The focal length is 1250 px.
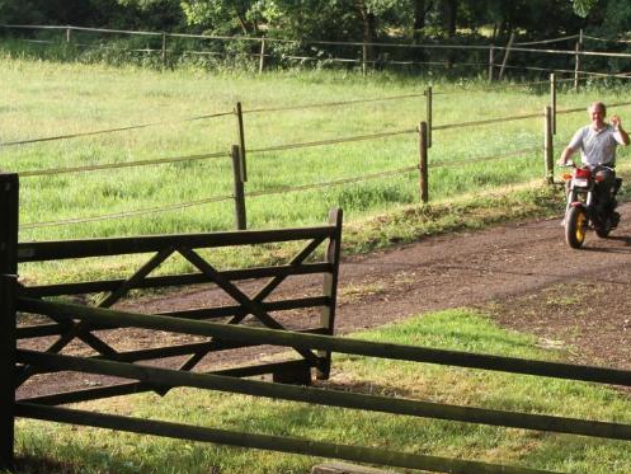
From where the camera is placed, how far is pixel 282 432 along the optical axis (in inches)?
293

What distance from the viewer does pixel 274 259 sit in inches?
518

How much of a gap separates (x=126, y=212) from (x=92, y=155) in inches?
219

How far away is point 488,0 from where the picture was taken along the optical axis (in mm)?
37196

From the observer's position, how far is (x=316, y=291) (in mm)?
11820

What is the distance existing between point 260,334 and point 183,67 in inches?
1355

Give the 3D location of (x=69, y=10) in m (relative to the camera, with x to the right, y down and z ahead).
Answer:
(-9.80, -8.98, 49.36)

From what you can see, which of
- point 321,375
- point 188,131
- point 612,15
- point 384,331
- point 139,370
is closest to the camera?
point 139,370

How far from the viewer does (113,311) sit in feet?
20.5

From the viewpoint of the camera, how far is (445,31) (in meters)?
39.0

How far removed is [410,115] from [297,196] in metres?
11.6

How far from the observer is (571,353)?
9.95 metres

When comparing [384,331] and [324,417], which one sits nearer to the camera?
[324,417]

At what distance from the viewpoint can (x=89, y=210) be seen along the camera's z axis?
15554 mm

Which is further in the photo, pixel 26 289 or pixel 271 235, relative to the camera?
pixel 271 235

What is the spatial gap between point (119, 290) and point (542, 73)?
3061 cm

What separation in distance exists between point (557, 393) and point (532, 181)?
9978 millimetres

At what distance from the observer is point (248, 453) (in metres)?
7.11

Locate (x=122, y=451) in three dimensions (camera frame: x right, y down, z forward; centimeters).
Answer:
(-106, 118, 698)

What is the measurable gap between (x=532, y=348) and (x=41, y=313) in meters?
4.86

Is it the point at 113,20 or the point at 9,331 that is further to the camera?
the point at 113,20

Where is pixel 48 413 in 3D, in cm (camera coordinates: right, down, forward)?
(-135, 89, 637)

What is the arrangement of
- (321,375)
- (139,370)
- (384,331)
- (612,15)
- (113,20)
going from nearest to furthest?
(139,370) < (321,375) < (384,331) < (612,15) < (113,20)
